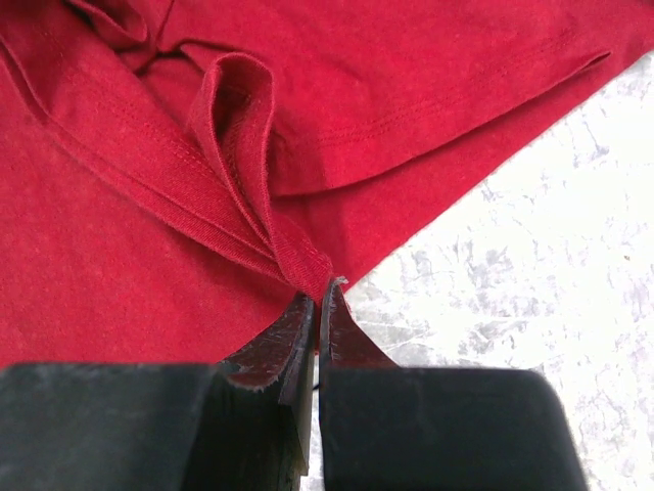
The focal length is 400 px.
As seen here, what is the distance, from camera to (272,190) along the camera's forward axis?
0.630 feet

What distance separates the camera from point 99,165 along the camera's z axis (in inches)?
6.83

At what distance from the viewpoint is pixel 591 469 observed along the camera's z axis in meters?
0.243

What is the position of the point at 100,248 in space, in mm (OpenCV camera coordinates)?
(-113, 2, 192)

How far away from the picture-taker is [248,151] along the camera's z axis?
158mm

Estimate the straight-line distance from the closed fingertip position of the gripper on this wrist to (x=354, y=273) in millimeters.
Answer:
57

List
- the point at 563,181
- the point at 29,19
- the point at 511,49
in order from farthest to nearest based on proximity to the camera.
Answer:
the point at 563,181 → the point at 511,49 → the point at 29,19

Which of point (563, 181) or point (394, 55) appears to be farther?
point (563, 181)

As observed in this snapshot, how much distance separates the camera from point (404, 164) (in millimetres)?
203

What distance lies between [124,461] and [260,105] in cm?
15.7

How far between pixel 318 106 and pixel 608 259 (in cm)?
18.8

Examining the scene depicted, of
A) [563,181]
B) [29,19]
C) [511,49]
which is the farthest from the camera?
[563,181]

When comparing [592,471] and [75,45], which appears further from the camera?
[592,471]

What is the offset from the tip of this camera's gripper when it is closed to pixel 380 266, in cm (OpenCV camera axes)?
(3.0, -0.6, 6.7)

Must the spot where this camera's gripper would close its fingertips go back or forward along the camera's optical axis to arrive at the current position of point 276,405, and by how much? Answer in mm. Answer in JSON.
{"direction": "back", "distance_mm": 99}

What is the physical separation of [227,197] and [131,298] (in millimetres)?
77

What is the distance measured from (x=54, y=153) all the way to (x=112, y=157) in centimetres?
3.8

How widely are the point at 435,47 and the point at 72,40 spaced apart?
16.6 centimetres

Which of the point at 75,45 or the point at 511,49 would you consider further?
the point at 511,49

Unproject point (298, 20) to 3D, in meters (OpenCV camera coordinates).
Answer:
(-0.017, -0.107, 0.191)

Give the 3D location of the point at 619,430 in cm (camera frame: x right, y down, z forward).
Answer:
(17.5, 11.4, 24.3)

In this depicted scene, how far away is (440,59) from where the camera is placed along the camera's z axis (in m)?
0.199

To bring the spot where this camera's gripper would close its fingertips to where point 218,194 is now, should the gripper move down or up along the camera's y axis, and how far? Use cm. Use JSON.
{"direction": "up", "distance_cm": 3.9}

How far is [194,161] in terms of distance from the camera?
16.6 cm

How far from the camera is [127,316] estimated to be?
19.5 centimetres

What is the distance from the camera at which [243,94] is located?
0.175 metres

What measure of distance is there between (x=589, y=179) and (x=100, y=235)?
26.2cm
